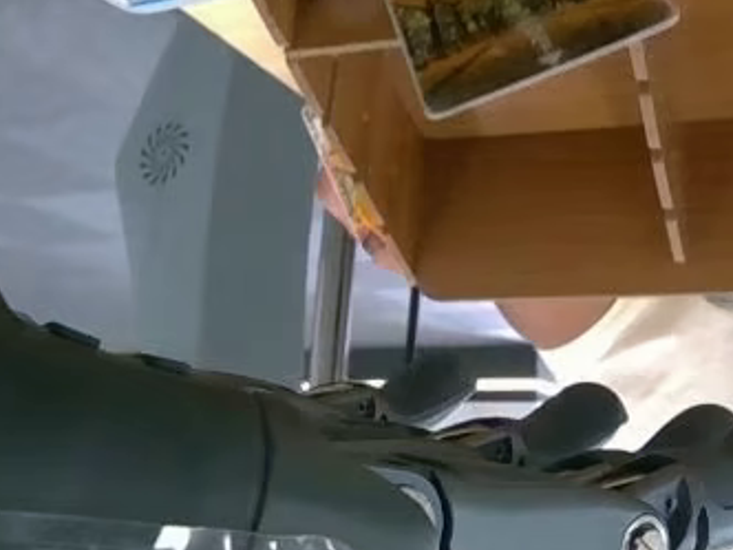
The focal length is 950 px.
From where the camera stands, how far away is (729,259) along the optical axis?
288 mm

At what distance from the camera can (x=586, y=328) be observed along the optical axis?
0.709 m

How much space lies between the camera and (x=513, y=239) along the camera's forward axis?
12.94 inches

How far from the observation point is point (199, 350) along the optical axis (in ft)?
4.064

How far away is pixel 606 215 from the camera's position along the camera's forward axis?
12.47 inches

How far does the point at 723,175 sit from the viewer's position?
11.77 inches

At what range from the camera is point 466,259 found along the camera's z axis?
33.3 cm

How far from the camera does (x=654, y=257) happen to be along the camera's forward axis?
0.302 metres

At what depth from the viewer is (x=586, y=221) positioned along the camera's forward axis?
0.319m
